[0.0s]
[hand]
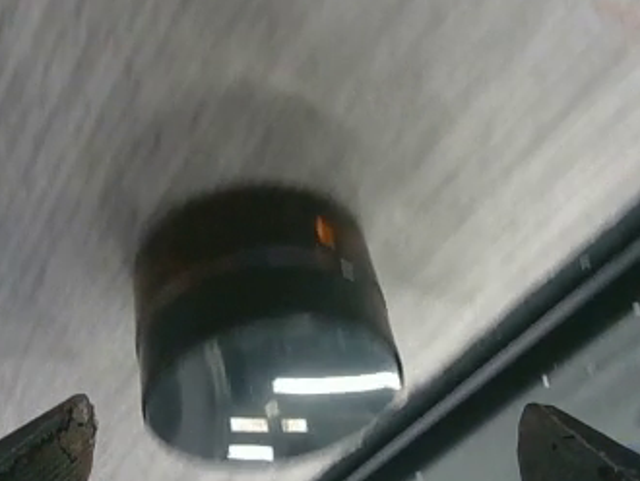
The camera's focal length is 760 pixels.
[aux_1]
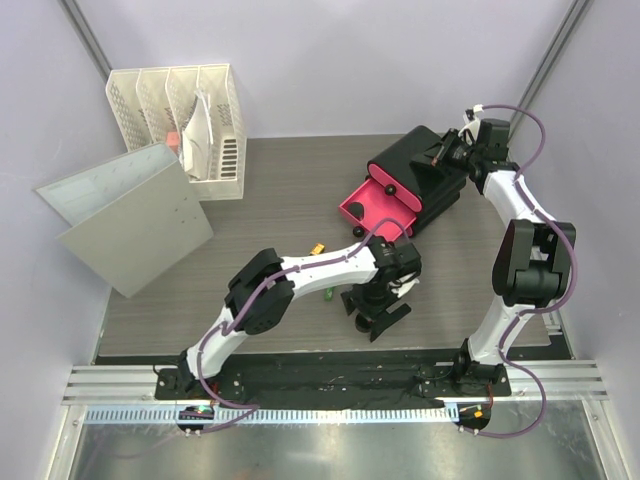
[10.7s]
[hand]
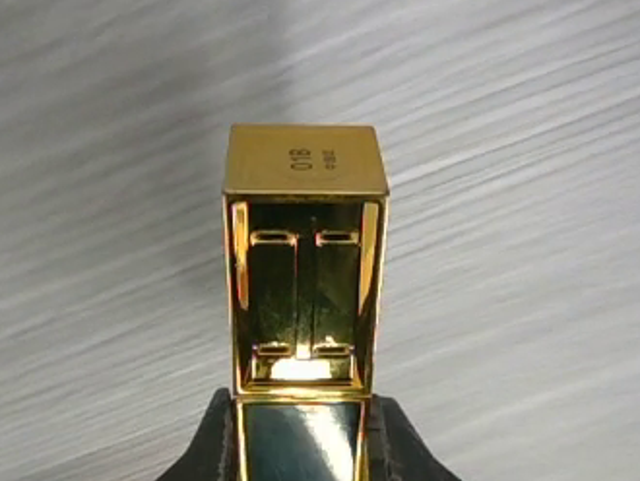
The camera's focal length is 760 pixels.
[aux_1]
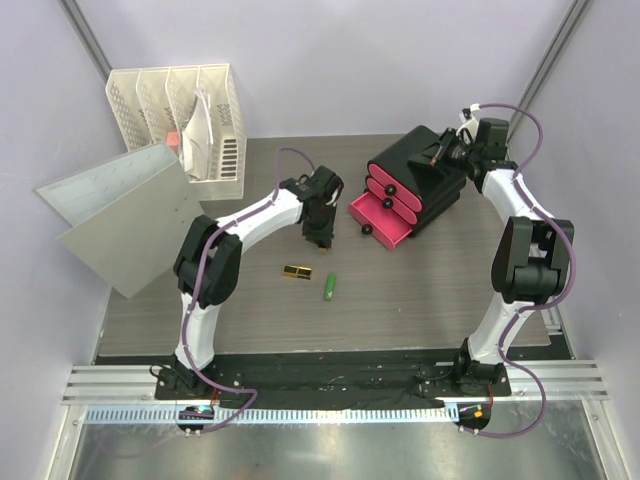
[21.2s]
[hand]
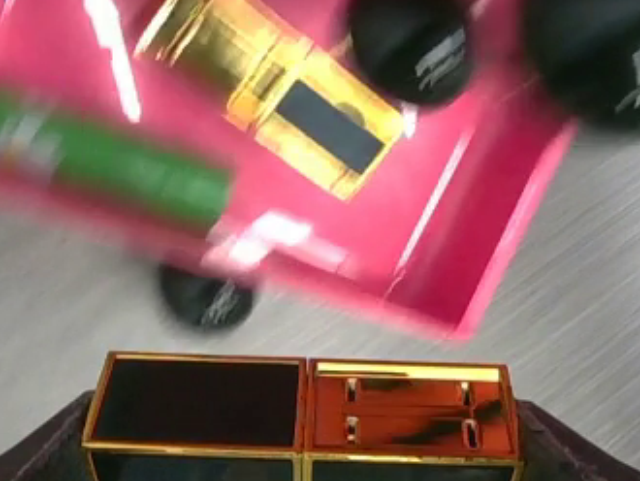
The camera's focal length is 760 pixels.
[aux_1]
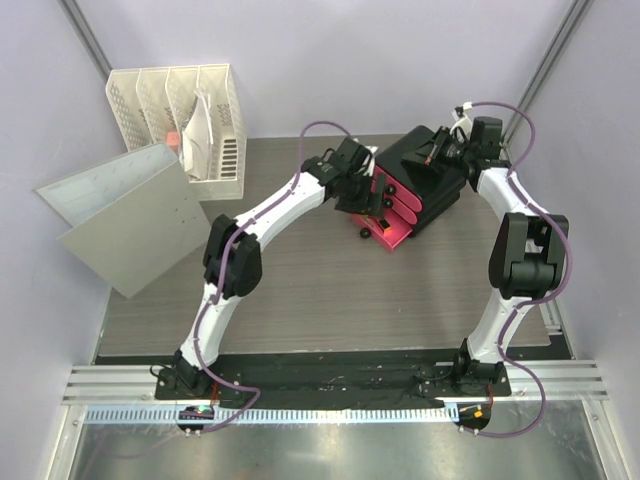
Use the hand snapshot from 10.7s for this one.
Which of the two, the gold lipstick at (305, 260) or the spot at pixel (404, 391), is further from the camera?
the spot at pixel (404, 391)

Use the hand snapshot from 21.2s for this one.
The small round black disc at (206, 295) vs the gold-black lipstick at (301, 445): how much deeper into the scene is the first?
86 mm

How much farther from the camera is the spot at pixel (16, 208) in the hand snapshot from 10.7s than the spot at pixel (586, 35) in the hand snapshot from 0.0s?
42 mm

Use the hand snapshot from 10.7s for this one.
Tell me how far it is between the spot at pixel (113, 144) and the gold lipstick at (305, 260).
66 mm

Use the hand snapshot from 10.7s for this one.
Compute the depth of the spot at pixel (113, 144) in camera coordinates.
166 mm

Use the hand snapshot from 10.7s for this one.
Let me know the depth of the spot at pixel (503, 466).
231 mm

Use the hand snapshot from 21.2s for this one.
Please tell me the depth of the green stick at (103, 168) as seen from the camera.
204 mm

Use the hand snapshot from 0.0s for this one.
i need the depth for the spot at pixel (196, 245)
129 mm

